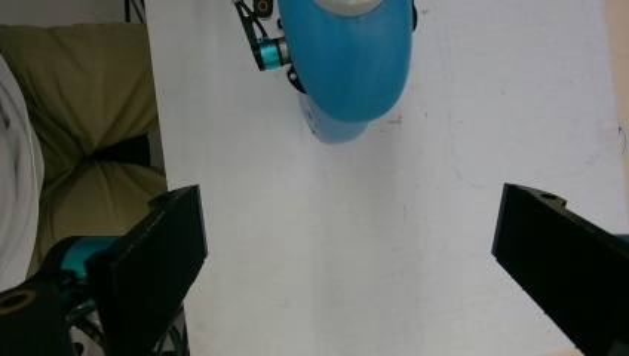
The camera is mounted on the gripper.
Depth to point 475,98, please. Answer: Around 13.8 in.
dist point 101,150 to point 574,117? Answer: Roughly 25.2 in.
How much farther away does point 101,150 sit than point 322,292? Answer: That's about 6.5 in.
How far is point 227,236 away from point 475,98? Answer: About 11.9 in apart.
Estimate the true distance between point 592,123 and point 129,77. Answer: The distance is about 22.7 in.
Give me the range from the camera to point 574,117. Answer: Depth: 14.2 in.
